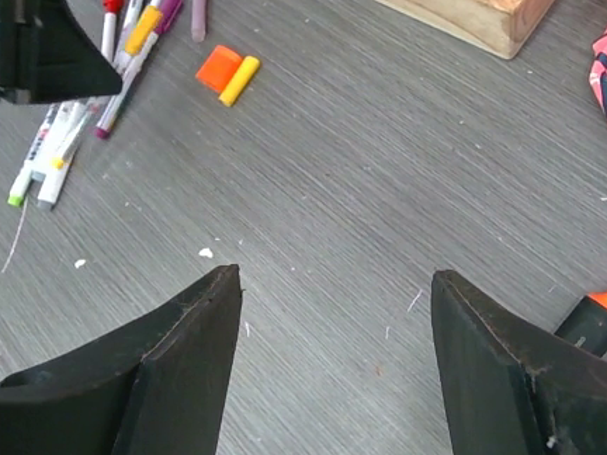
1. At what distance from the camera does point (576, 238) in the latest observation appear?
About 32.6 cm
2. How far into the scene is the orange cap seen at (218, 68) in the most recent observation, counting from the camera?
About 43.0 cm
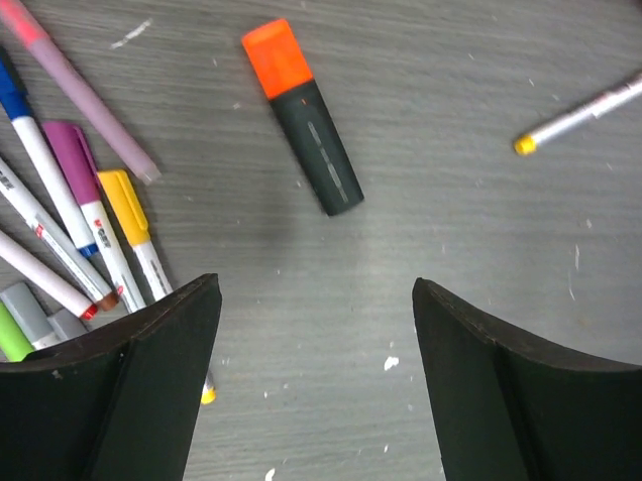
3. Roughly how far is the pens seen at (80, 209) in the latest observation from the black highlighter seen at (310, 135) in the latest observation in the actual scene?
About 12.4 cm
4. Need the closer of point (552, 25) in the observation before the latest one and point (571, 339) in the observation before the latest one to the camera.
Point (571, 339) in the observation before the latest one
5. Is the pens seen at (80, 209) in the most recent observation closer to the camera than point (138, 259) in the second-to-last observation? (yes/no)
Yes
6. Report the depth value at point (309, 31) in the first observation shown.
About 42.8 cm
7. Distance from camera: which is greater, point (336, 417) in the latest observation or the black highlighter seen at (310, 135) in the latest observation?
Point (336, 417) in the latest observation
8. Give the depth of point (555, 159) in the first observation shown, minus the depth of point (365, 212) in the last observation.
10.2 cm
